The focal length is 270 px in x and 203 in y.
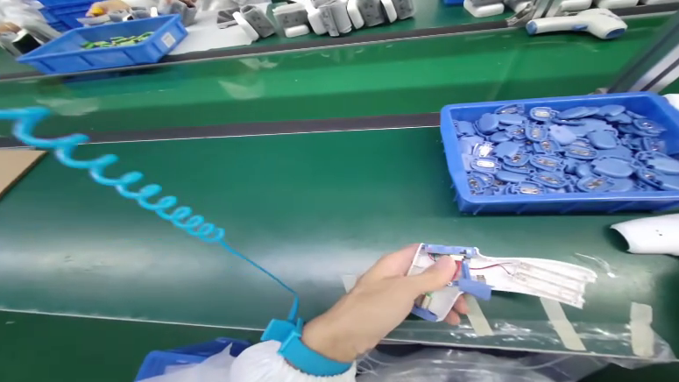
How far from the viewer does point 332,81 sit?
3.857ft

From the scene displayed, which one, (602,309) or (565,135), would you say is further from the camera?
(565,135)

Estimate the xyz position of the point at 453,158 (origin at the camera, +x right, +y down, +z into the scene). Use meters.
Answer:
(0.129, -0.050, 0.301)

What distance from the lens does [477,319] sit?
0.279 metres

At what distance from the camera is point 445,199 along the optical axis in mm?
353

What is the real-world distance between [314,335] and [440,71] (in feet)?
2.886

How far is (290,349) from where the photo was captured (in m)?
0.230

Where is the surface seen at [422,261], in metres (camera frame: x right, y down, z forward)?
(0.085, 0.093, 0.284)

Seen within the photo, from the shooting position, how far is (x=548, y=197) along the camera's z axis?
10.39 inches

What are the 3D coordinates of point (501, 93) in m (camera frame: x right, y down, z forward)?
(0.462, -0.372, 0.729)

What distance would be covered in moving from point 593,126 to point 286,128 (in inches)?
17.88

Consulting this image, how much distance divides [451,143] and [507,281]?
0.628 ft

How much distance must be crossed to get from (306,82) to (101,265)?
1181 mm

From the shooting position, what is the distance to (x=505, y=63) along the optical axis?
63.2 centimetres

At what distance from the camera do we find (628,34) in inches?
16.84

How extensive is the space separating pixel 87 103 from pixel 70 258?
159.3 cm

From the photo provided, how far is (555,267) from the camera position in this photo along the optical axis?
9.30 inches

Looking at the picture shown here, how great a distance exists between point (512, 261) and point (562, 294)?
47mm

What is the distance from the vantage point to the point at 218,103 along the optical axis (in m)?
1.506
